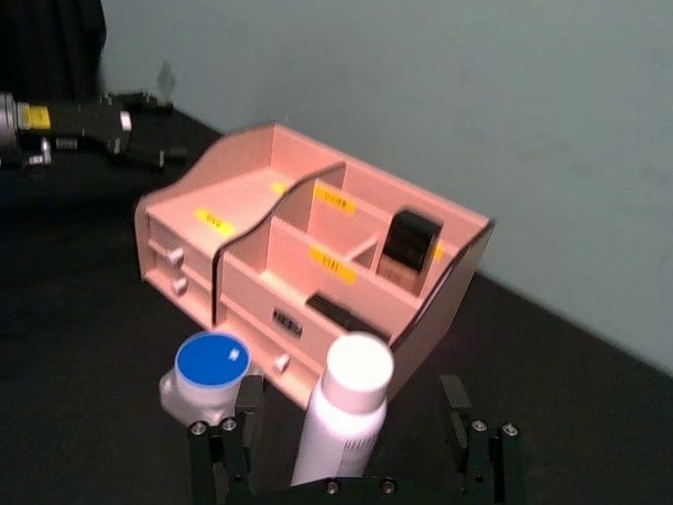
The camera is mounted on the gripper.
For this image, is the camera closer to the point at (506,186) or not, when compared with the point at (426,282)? no
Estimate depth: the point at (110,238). 49.9 centimetres
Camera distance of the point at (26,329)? 37.6 centimetres
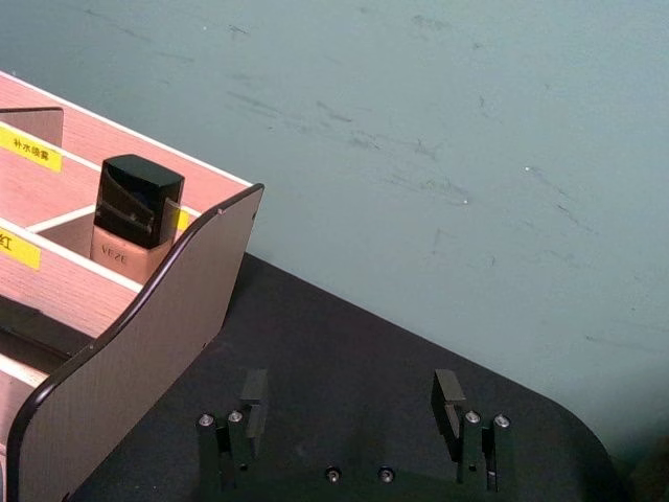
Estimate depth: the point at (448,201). 41.6 centimetres
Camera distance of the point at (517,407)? 40.8 centimetres
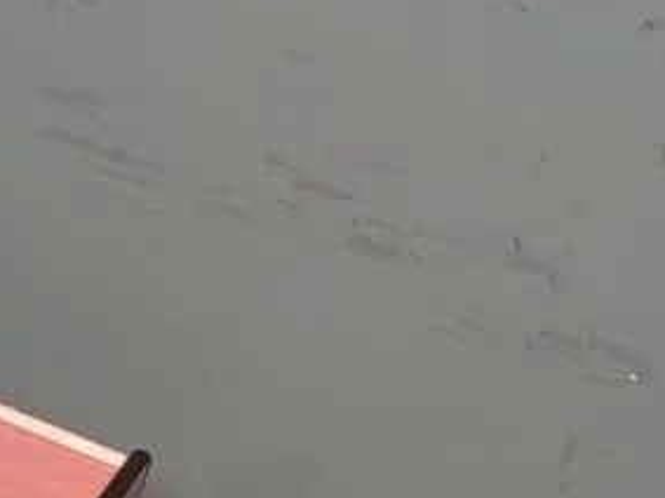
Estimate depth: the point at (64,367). 44.6 centimetres
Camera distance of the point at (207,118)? 39.1 centimetres
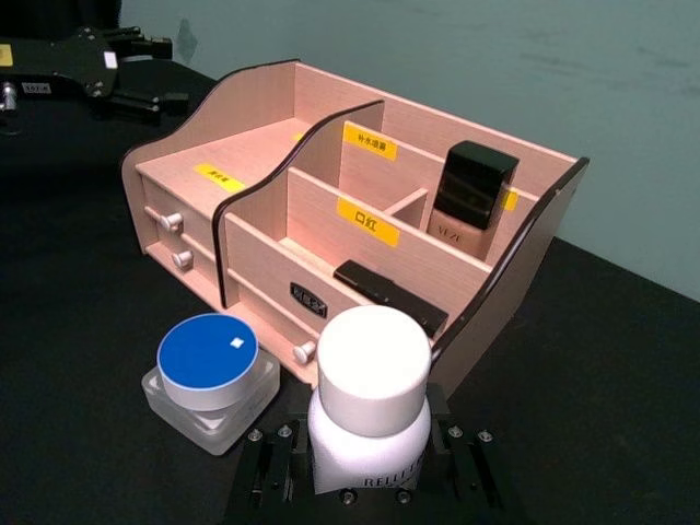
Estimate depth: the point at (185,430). 24.3 centimetres
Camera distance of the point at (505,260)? 22.5 centimetres
